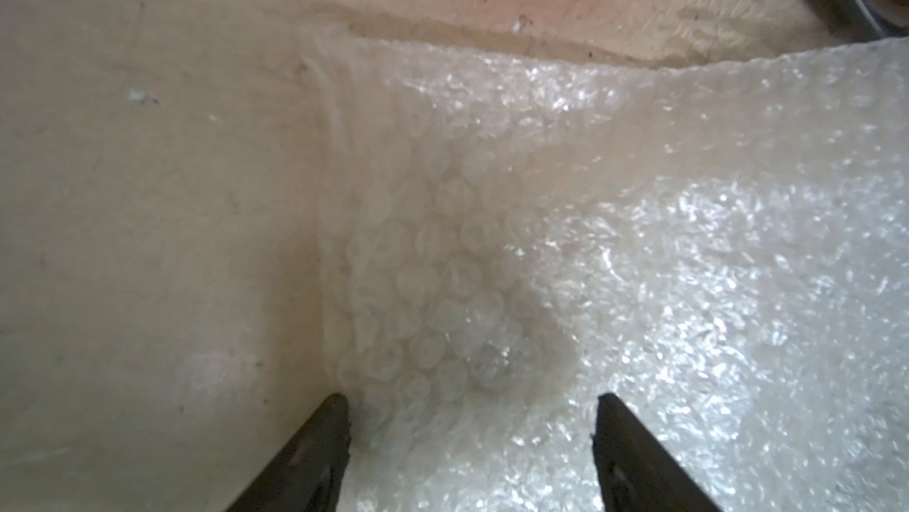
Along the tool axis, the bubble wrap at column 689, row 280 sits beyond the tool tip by 3.7 centimeters.
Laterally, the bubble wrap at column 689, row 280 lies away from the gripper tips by 7.2 centimeters right.
